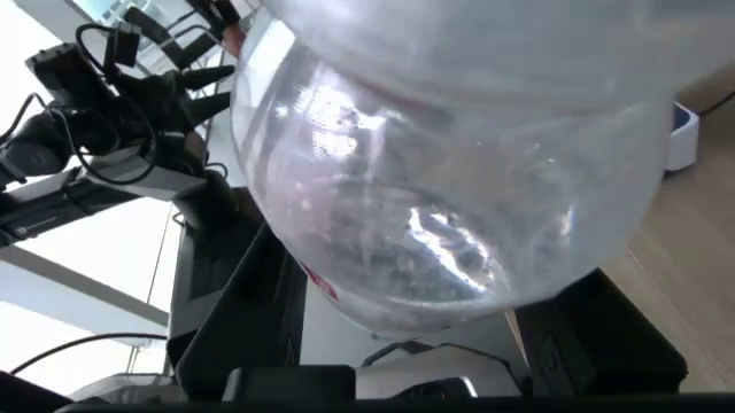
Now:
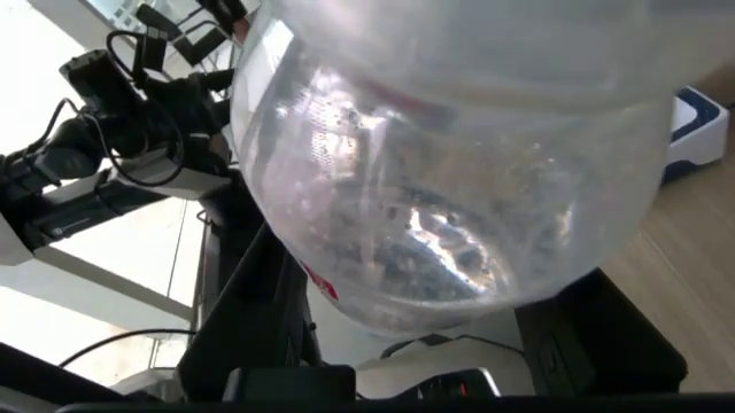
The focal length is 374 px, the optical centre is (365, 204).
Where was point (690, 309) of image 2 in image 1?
[664, 315]
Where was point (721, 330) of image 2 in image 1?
[694, 337]
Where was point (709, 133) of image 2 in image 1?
[679, 139]
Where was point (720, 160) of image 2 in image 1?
[693, 165]
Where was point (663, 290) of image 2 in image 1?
[637, 296]
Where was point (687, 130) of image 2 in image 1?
hidden
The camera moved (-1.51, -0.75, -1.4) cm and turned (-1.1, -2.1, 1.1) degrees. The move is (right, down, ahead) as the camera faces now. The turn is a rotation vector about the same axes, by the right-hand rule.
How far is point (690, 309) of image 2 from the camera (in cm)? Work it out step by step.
Same point in image 1: (664, 315)
Lens distortion: small
With the camera's turn undone = (664, 315) rotated by (1.1, 2.1, -1.1) degrees = (688, 304)
Shift in y = 304 - 309 = -5 px, too small to triangulate
Estimated depth ≈ 33.9 cm
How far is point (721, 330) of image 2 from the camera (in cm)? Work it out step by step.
Same point in image 1: (694, 337)
Lens distortion: small
With the camera's turn undone = (694, 337) rotated by (1.1, 2.1, -1.1) degrees = (719, 327)
Shift in y = 327 - 330 = -3 px, too small to triangulate
Estimated depth ≈ 32.0 cm
